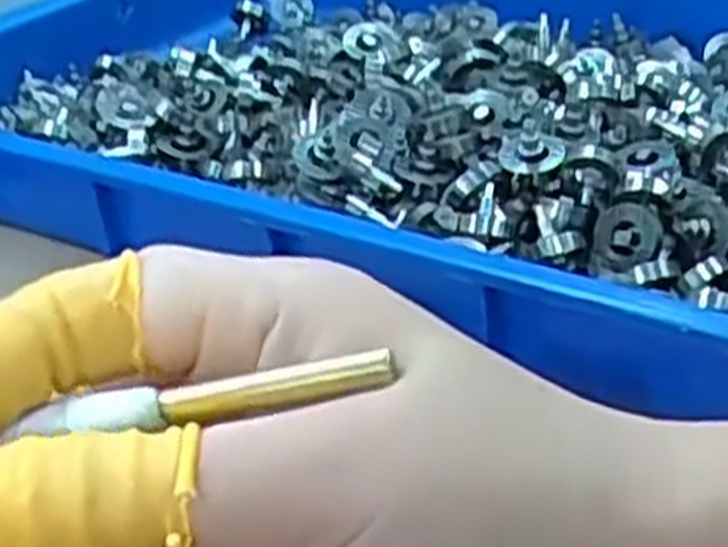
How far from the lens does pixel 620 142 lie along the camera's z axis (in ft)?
1.362

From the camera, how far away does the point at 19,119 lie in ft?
1.652

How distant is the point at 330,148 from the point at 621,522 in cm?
25.1

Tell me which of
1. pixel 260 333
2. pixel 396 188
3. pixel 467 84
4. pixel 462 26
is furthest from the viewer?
pixel 462 26

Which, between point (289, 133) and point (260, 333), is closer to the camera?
point (260, 333)

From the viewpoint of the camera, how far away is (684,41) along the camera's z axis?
1.752 ft

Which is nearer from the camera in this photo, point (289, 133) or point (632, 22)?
point (289, 133)

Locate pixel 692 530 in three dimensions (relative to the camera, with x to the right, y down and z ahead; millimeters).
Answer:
(55, 43, 188)

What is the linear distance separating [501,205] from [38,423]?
0.223 m

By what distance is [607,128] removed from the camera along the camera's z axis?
421mm

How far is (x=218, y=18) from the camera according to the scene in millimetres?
692

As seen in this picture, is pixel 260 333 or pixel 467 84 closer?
pixel 260 333

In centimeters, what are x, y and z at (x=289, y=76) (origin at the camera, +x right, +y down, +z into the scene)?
(-3.1, -8.2, 49.4)

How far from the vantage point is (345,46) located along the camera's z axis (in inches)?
19.94

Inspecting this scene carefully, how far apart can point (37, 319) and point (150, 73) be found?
333mm

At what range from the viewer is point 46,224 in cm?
46.5

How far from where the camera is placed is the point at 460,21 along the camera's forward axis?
51.4 centimetres

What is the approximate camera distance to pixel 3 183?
463 millimetres

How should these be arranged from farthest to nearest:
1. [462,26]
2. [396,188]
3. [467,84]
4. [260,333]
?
[462,26], [467,84], [396,188], [260,333]

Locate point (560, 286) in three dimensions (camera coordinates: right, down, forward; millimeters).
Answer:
(53, 3, 313)

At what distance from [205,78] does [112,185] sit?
0.105 metres

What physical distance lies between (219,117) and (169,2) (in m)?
0.211

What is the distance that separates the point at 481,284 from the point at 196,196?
111 millimetres
